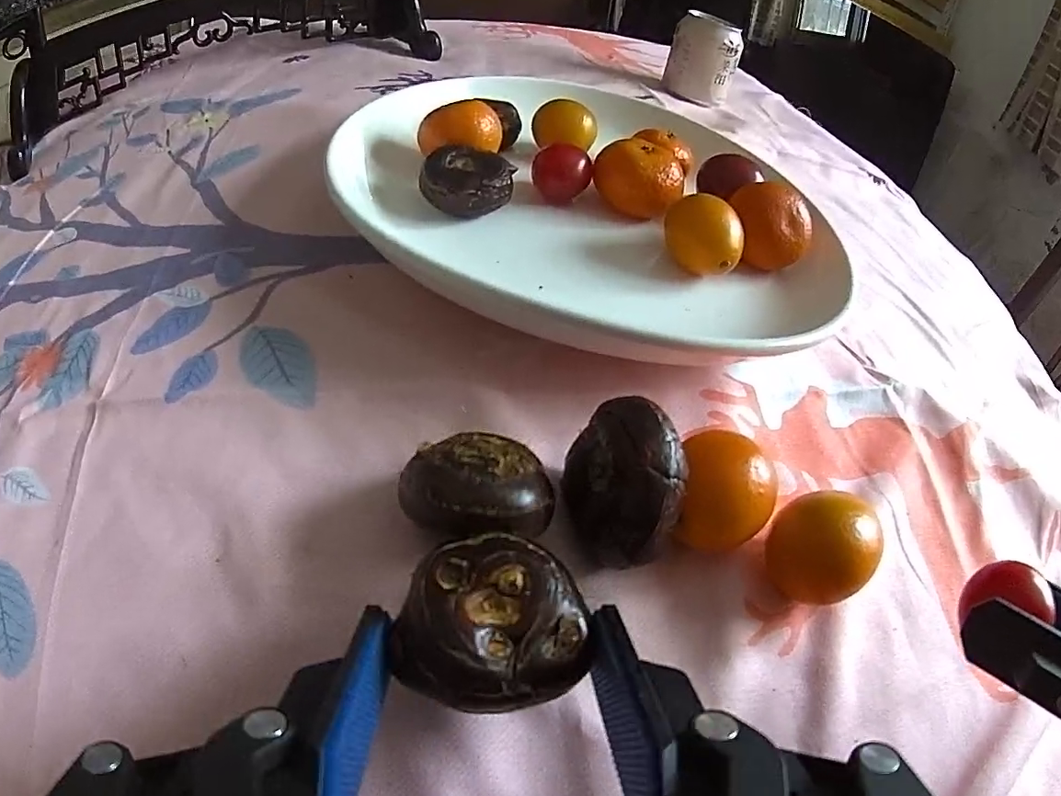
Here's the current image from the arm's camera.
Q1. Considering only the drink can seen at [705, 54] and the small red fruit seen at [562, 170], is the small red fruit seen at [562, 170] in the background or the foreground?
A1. the foreground

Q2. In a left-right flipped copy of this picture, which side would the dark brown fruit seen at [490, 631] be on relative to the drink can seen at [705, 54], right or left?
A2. right

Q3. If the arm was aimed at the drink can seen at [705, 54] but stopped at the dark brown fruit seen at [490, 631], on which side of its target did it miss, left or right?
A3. left

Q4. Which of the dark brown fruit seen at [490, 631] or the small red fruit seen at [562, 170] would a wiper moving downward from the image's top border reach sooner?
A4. the small red fruit

